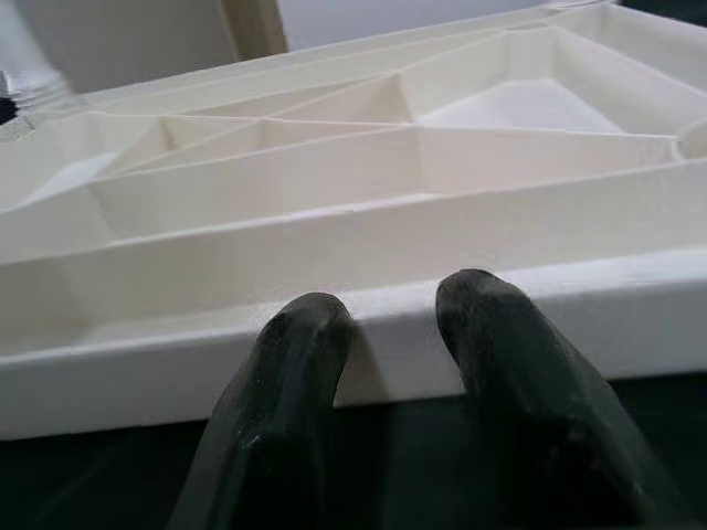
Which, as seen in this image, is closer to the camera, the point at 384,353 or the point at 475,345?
the point at 475,345

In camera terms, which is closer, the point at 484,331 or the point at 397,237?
the point at 484,331

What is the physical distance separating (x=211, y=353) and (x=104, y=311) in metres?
0.043

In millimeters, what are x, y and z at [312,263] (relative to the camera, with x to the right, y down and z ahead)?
(-10, 1, 108)

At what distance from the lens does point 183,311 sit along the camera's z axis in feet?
0.396

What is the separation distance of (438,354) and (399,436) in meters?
0.021

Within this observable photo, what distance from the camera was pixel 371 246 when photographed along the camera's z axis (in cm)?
10.6

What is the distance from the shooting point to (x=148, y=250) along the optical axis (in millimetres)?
112

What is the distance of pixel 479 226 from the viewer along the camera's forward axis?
104 millimetres

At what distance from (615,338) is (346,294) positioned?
2.39 inches

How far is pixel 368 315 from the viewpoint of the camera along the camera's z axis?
9.9 cm

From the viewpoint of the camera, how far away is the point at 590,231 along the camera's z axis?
0.336ft

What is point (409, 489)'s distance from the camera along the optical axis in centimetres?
9.0

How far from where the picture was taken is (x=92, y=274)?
0.378 feet

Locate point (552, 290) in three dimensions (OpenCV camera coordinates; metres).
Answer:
(0.041, 0.006, 0.092)

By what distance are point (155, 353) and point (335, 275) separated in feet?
0.146

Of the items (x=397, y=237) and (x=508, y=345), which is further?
(x=397, y=237)

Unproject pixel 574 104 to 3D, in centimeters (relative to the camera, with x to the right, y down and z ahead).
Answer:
(9.4, -6.6, 19.0)

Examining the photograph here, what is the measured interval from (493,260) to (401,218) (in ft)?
0.080

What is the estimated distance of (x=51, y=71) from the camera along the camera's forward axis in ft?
1.032
